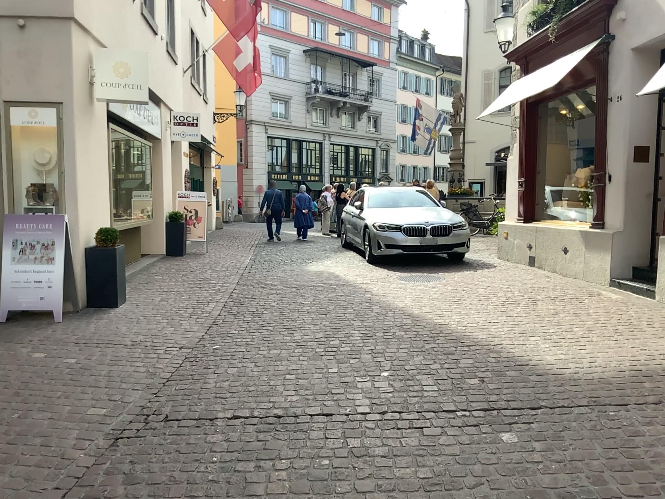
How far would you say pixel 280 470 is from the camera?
2.69m

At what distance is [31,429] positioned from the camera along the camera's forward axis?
10.5ft

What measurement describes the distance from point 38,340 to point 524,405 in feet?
13.5

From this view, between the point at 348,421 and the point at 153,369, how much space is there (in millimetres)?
1837

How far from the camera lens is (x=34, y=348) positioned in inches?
187

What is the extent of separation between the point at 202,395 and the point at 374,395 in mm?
1158

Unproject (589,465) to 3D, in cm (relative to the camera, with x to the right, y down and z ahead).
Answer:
(123, 101, 259)

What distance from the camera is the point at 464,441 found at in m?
2.89

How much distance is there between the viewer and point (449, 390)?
3615 mm

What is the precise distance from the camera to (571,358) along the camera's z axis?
4.08m

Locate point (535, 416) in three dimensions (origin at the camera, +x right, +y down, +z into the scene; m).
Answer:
(1.18, 0.94, 3.14)

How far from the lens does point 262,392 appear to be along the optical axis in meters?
3.74

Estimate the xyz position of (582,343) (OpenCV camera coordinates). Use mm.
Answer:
(2039, 746, 4441)

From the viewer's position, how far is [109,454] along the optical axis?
9.63 feet

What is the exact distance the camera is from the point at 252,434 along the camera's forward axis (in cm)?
312
